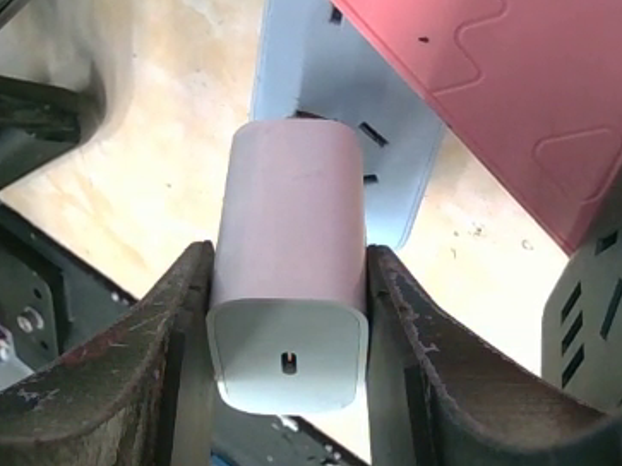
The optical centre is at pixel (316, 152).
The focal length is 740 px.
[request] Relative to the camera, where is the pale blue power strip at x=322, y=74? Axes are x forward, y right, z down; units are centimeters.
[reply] (15.9, 0.2, -1.7)
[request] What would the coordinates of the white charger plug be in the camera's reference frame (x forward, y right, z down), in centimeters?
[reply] (11.6, -0.4, 2.2)
